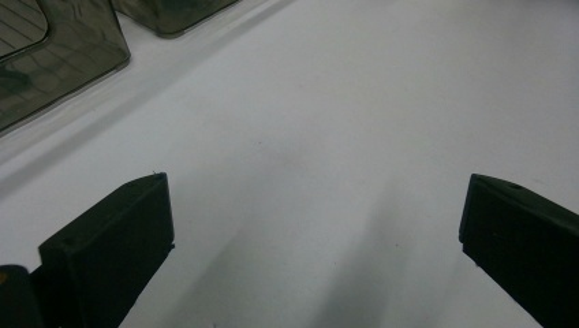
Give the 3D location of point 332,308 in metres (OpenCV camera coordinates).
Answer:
(0.017, 0.054, 0.110)

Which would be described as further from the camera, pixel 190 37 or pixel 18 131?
pixel 190 37

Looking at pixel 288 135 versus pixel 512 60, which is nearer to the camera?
pixel 288 135

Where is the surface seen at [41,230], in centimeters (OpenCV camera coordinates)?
(-9.7, 2.6, 11.6)

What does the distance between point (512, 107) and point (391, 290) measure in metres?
0.16

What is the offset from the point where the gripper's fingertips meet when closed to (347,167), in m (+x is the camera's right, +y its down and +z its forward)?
(0.019, -0.005, 0.036)

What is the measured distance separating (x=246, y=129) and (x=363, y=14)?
160mm

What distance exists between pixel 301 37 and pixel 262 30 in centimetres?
2.8

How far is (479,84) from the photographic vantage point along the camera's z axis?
0.664 ft

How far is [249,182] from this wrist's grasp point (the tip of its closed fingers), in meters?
0.04

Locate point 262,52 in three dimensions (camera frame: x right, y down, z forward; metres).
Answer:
(-0.017, -0.074, 0.197)

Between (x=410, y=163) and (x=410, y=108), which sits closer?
(x=410, y=163)

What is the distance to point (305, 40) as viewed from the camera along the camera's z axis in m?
0.21

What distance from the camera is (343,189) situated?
140 mm

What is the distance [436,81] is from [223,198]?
6.36 inches

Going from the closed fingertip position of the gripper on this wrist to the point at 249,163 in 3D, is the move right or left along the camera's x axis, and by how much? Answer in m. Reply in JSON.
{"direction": "left", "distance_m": 0.030}

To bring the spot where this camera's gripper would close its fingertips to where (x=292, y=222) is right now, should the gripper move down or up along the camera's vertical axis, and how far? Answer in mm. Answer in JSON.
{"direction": "down", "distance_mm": 19}

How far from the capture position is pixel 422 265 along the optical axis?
123mm

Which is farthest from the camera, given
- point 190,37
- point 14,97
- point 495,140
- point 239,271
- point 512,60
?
point 512,60

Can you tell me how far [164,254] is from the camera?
0.264ft

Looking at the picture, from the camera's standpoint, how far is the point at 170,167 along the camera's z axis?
138mm

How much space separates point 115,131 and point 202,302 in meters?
0.10

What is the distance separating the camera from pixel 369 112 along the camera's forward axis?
17.3 centimetres

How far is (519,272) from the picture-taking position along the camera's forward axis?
0.07 meters

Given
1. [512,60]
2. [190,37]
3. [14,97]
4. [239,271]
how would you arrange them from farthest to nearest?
[512,60] > [190,37] > [14,97] > [239,271]

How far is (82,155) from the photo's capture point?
0.449 ft

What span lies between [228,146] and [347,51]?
0.385ft
